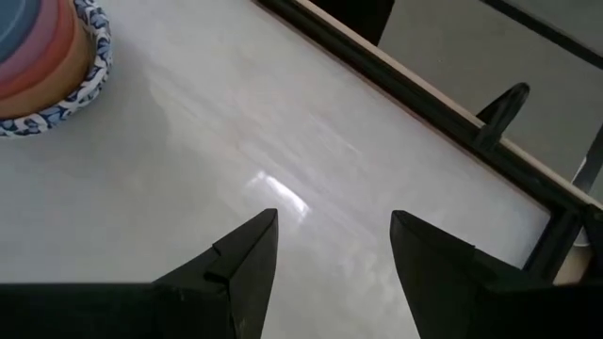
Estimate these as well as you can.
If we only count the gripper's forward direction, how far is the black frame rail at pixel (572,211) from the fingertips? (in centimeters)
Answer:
20 cm
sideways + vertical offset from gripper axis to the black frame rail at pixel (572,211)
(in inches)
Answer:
Right: 11 in, then down: 4 in
